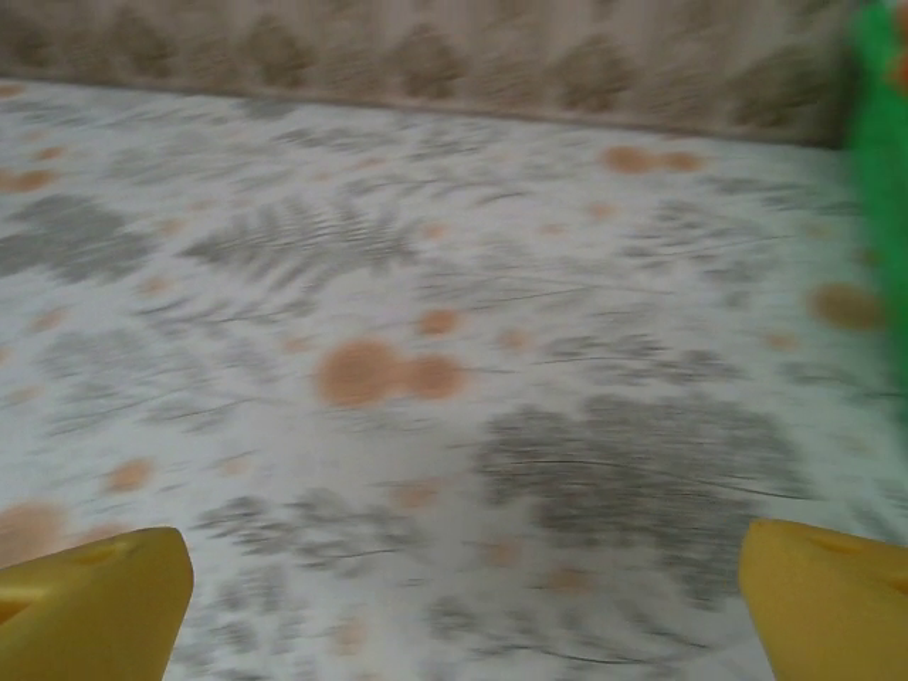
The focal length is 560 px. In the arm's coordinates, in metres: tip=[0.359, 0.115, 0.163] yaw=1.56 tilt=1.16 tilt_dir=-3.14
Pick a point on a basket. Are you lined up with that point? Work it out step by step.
Basket: at (884, 85)
Where the gripper would land if lowered vertically: below the picture
Error right in the picture ≈ 0.238 m
Error up in the picture ≈ 0.270 m
Picture right, in the arm's axes = (cos(yaw), sin(yaw)) = (cos(1.56), sin(1.56)) = (0.011, 1.000)
Picture up, in the arm's axes = (-sin(yaw), cos(yaw)) = (-1.000, 0.011)
Move = error right × picture right + error up × picture up = 0.238 × (0.011, 1.000) + 0.270 × (-1.000, 0.011) = (-0.267, 0.241) m
Target = tip + move = (0.359, 0.115) + (-0.267, 0.241) = (0.092, 0.356) m
Length of the move = √((-0.267)² + 0.241²) = 0.360 m
Lined up (within 0.02 m)? 0.360 ≥ 0.02, so no
